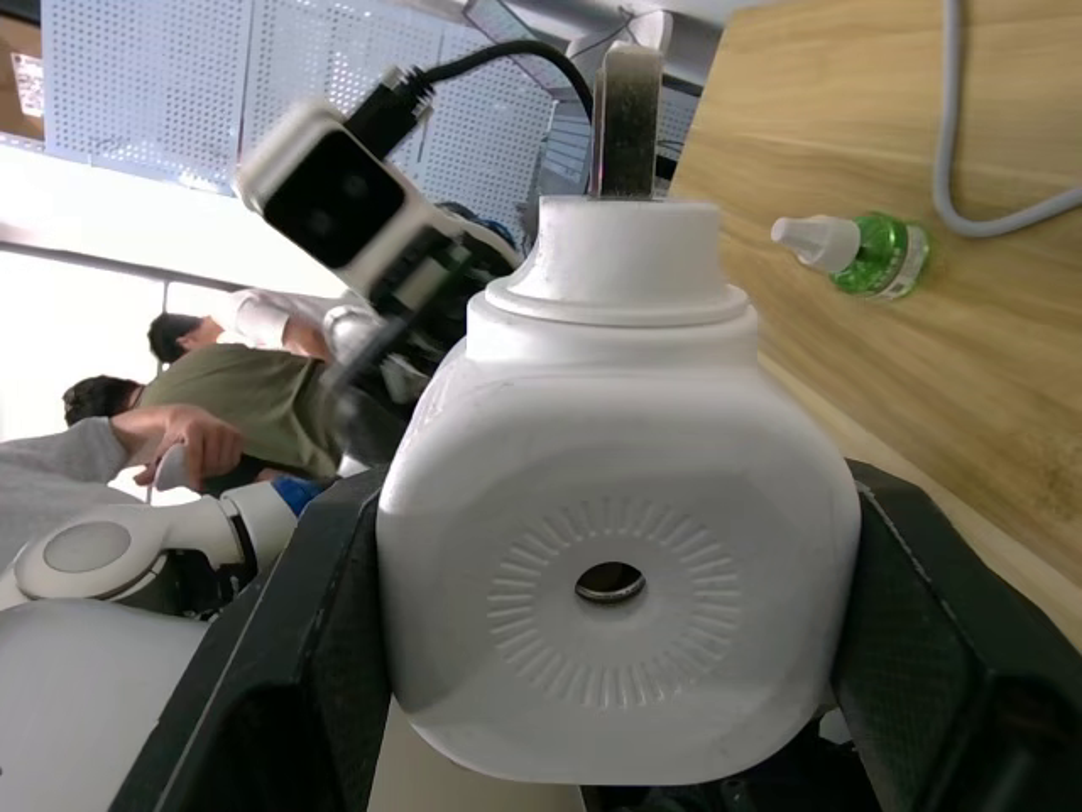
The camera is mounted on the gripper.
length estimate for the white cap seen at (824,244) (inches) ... 1.8
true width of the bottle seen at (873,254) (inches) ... 1.6
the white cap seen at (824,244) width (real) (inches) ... 1.0
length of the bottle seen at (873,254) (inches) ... 2.7
